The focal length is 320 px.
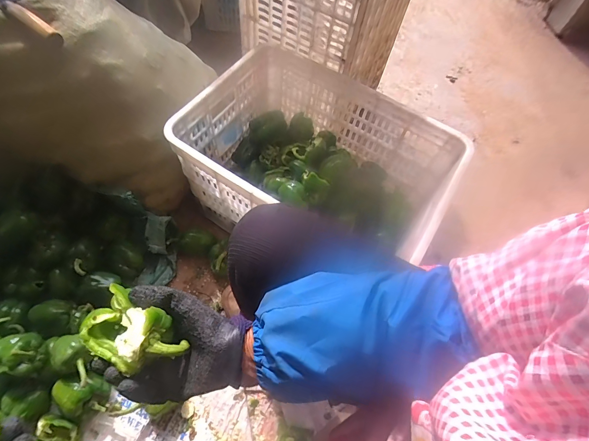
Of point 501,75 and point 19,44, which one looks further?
point 501,75

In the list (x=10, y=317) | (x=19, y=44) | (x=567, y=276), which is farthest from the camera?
(x=10, y=317)

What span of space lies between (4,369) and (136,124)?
49.8 cm

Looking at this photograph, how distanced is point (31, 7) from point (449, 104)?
112.3 centimetres

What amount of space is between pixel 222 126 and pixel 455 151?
50.8cm

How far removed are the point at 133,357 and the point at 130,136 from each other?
18.91 inches

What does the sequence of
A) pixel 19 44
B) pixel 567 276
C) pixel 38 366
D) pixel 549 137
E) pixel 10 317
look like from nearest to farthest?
pixel 567 276 < pixel 19 44 < pixel 38 366 < pixel 10 317 < pixel 549 137

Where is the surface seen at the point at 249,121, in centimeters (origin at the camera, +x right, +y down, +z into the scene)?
(-12.0, -26.0, 83.9)

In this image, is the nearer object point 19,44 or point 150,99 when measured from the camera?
point 19,44

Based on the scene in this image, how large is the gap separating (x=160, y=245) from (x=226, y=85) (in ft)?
1.292

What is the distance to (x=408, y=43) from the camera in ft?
4.085

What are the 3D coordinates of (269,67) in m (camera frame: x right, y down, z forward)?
(-0.061, -0.362, 0.759)

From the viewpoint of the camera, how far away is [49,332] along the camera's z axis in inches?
24.65

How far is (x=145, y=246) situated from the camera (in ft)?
2.414

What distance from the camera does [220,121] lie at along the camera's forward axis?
734 millimetres

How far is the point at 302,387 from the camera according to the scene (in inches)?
11.27

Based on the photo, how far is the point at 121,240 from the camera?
2.363 ft

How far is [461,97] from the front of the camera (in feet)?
3.697

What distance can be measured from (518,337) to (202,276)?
692mm

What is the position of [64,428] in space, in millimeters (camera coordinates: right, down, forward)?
(-426, 387, 577)

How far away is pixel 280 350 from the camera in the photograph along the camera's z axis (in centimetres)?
27.6

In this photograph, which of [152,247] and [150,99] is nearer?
[150,99]

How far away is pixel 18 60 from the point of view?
48.9cm
